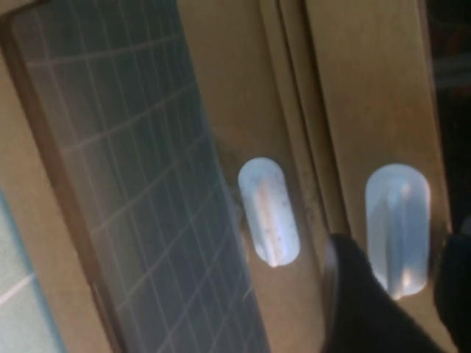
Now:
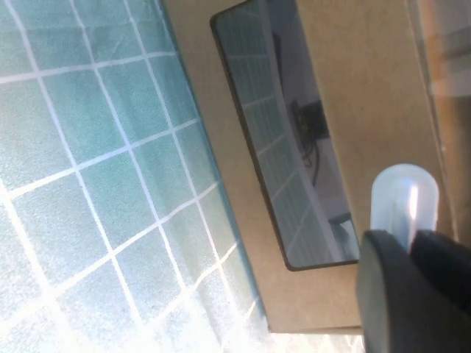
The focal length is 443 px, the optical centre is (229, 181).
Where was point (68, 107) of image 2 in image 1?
out of view
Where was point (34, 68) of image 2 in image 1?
out of view
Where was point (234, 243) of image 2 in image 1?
out of view
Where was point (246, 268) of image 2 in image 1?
out of view
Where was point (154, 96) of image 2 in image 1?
out of view
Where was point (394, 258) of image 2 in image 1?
on the gripper
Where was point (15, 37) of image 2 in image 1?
out of view
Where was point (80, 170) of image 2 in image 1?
out of view
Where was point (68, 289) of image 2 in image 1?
out of view
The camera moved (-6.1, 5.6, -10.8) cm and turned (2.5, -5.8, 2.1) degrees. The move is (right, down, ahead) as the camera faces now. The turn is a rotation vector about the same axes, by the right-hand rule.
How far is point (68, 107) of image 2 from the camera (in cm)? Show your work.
In image 1: out of view, so can't triangulate
Depth: about 22.3 cm
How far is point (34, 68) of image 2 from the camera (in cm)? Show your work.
In image 1: out of view, so can't triangulate
Depth: about 21.2 cm
